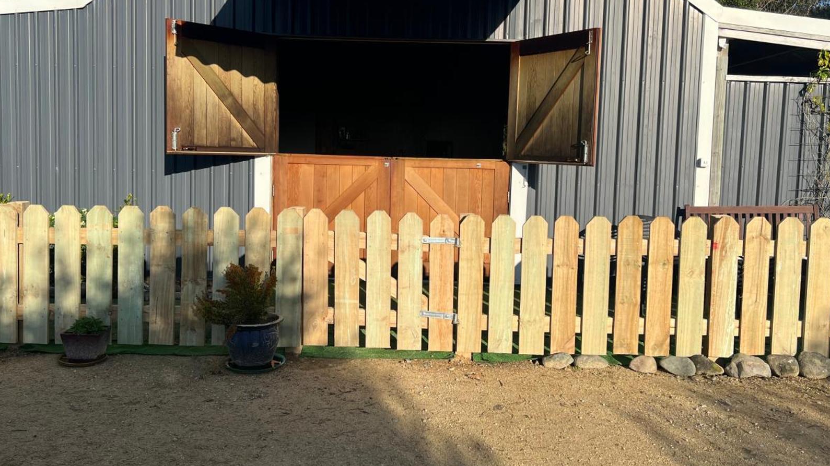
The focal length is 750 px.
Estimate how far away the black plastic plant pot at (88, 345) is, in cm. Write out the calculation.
Endpoints: (61, 341), (109, 341)
Real span ≈ 29.1 cm
Span in pixels = 109 − 61 = 48 px
Depth = focal length × real span ÷ span in pixels = 750 × 29.1 ÷ 48 = 454.7 cm
